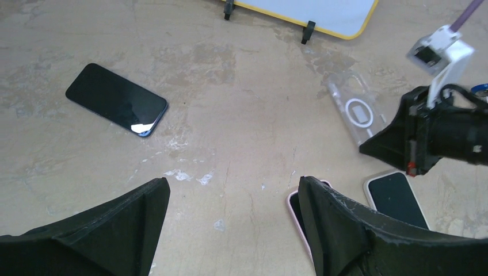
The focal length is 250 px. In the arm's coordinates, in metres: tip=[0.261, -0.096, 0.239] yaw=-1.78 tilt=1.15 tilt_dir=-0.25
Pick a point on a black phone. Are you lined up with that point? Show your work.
Black phone: pixel (107, 94)
Spot straight below the gripper: (227, 205)
Gap right in the image ≈ -0.192 m
Gap up in the image ≈ 0.167 m
Image right, in the arm's axes = (cos(yaw), sin(yaw)) = (cos(-1.78), sin(-1.78)) = (-0.208, -0.978)
Image up, in the arm's axes = (-sin(yaw), cos(yaw)) = (0.978, -0.208)
Move = gap right × image right + gap up × image up = -0.192 × (-0.208, -0.978) + 0.167 × (0.978, -0.208) = (0.203, 0.153) m
New position = tip + move = (0.261, -0.096) + (0.203, 0.153) = (0.464, 0.057) m
Length of the move = √(0.203² + 0.153²) = 0.254 m
Lined up (within 0.02 m)? 0.254 ≥ 0.02, so no
